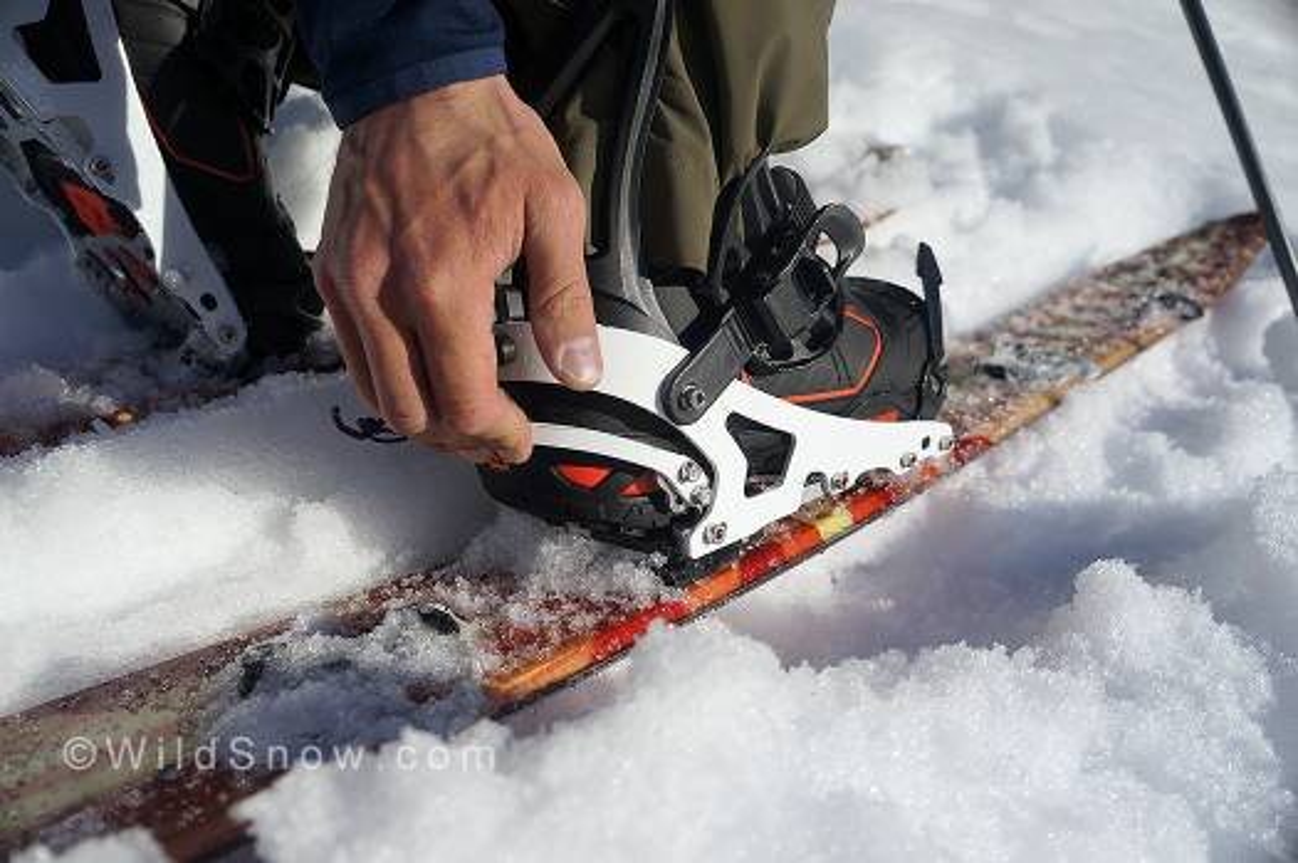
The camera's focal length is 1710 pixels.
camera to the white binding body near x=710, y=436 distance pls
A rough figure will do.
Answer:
The camera is 71 centimeters from the white binding body near x=710, y=436.
